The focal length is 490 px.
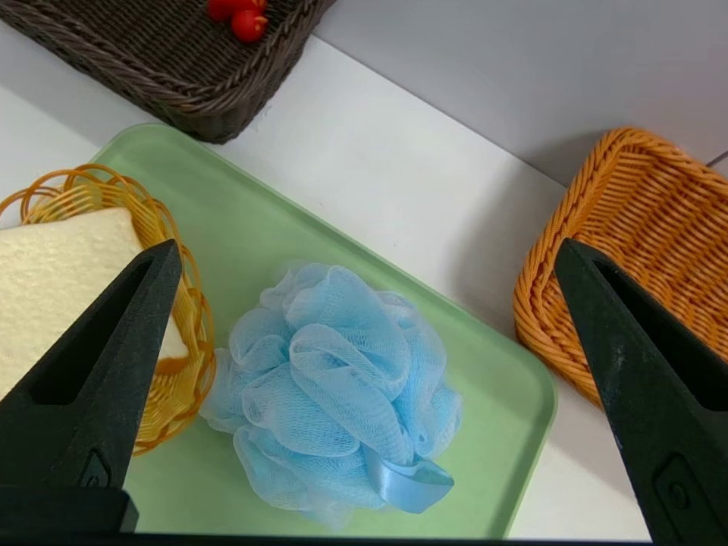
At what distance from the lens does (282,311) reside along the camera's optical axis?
0.879 feet

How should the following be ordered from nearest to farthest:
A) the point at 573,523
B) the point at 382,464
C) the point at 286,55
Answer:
1. the point at 382,464
2. the point at 286,55
3. the point at 573,523

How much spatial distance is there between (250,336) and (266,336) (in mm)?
11

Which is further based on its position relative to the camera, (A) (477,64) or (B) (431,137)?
(B) (431,137)

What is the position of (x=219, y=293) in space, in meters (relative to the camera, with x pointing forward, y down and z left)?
(0.342, 0.014, 0.103)

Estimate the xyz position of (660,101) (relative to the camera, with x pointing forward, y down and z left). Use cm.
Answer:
(35.1, -11.7, -20.1)

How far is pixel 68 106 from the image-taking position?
1.221ft

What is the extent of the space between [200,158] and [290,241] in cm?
9.6

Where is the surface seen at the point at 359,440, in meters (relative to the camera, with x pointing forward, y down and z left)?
(0.232, 0.079, 0.003)

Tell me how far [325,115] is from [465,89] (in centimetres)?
12.0

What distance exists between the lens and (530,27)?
35.3cm

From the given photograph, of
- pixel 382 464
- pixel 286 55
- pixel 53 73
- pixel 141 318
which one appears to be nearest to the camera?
pixel 141 318

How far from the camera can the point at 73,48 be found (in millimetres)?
285

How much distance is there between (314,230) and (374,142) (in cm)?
10.4

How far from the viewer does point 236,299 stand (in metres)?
0.344

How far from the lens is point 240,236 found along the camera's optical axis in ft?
1.186

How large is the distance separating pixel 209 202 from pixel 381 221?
0.443ft

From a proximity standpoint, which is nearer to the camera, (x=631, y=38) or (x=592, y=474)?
(x=631, y=38)

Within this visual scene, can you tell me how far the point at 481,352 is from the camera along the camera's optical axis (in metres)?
0.371

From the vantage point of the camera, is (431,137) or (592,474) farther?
(431,137)

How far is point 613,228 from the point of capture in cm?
41.8

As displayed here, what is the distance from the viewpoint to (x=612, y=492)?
35.6 centimetres

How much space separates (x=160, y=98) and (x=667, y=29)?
31.0 centimetres
